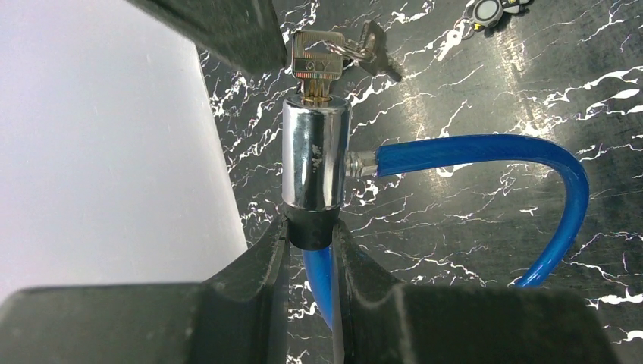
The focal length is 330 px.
### What's the actual width across the shiny chrome cylinder lock at (315, 119)? Give it in centimetres. Number only.
2.3

### how long is the thing, the shiny chrome cylinder lock at (315, 119)
Give it in centimetres. Number only.
5.7

### If you measured straight from the silver key at (318, 67) to the thin metal key at (371, 47) with a ruler, what would you get? Give it in centimetres. Number only.
2.5

